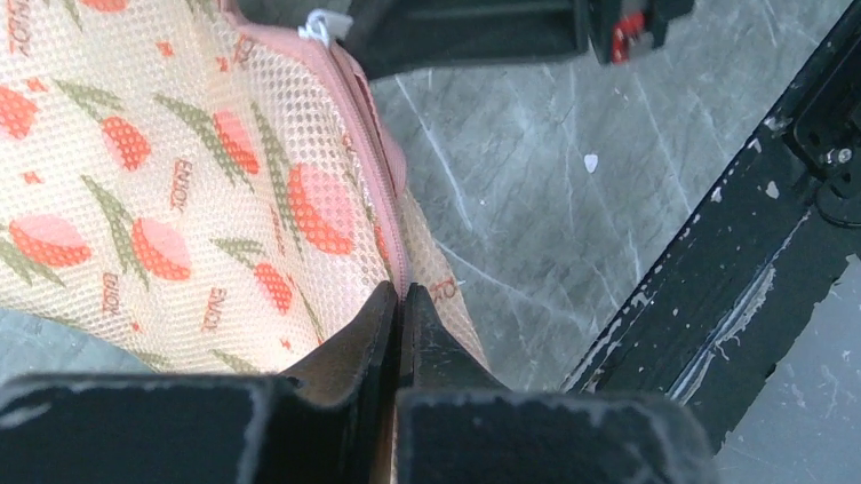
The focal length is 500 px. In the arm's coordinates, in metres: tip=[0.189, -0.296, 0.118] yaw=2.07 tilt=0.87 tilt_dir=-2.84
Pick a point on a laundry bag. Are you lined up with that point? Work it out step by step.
Laundry bag: pixel (183, 214)
Spot straight below the gripper: (366, 258)
Gap right in the picture ≈ -0.080 m
Gap up in the picture ≈ 0.023 m
Picture right, in the arm's axes = (cos(yaw), sin(yaw)) = (cos(2.07), sin(2.07)) = (-0.479, 0.878)
Picture up, in the arm's axes = (-sin(yaw), cos(yaw)) = (-0.878, -0.479)
Move = gap right * picture right + gap up * picture up = -0.080 * (-0.479, 0.878) + 0.023 * (-0.878, -0.479) = (0.018, -0.081) m
New position = tip + move = (0.189, -0.296) + (0.018, -0.081) = (0.207, -0.377) m
Length of the move = sqrt(0.018^2 + (-0.081)^2) = 0.083 m
Lined up (within 0.02 m)? 0.083 >= 0.02, so no
